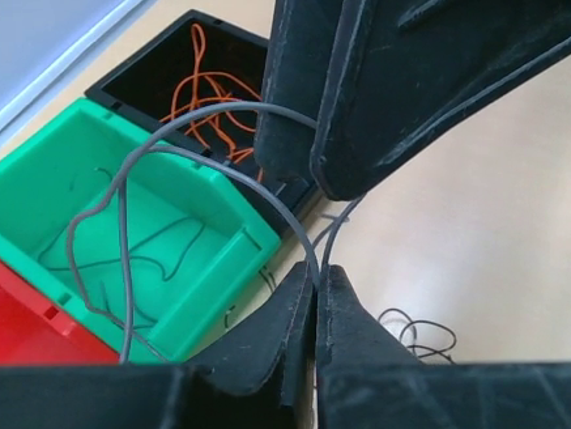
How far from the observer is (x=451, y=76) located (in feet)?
0.346

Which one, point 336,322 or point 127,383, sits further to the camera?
point 336,322

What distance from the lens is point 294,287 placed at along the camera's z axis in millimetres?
120

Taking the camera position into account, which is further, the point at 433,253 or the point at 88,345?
the point at 433,253

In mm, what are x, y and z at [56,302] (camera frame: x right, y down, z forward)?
(-127, 49, 299)

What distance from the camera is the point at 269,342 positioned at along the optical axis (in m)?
0.088

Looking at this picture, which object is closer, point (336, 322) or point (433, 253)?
point (336, 322)

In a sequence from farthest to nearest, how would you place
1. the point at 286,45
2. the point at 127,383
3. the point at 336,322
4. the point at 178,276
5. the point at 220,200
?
the point at 178,276 > the point at 220,200 > the point at 286,45 > the point at 336,322 > the point at 127,383

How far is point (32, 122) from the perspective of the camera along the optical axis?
50.5 centimetres

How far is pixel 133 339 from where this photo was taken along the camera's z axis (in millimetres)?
311

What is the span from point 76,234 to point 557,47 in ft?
1.267

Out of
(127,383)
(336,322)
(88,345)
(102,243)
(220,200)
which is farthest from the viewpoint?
(102,243)

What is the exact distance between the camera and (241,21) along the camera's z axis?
545mm

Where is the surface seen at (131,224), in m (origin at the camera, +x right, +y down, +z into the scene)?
(-0.120, 0.008, 0.416)

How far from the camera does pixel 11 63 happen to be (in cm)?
51.7

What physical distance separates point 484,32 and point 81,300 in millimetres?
262

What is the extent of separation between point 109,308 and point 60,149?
120 millimetres

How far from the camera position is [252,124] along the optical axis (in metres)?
0.454

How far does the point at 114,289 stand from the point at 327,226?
16.2 centimetres

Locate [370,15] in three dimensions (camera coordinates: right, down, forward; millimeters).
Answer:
(16, -38, 95)

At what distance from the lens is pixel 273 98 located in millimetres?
123

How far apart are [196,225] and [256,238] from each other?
78 millimetres

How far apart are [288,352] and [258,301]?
28.6 cm
